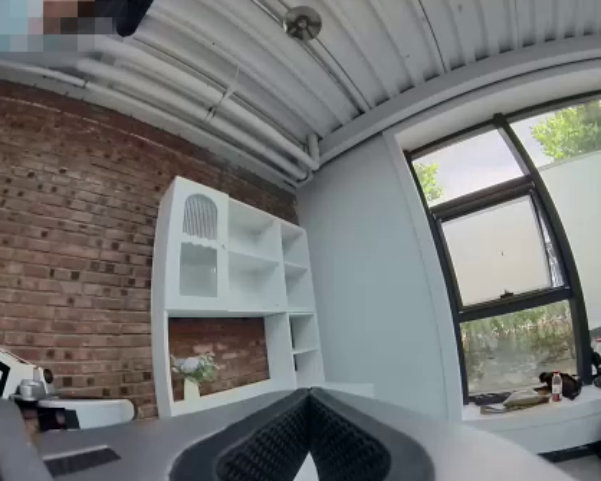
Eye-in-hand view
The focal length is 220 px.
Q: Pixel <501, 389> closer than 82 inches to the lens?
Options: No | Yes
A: Yes
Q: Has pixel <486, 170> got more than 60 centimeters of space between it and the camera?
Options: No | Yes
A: Yes
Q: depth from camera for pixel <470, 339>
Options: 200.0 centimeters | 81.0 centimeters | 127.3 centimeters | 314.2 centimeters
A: 127.3 centimeters
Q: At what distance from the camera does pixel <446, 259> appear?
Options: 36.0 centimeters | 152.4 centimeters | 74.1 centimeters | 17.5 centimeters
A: 152.4 centimeters
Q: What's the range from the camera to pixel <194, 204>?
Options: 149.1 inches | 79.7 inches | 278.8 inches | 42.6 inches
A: 42.6 inches
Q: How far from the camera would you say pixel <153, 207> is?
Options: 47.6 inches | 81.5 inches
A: 47.6 inches
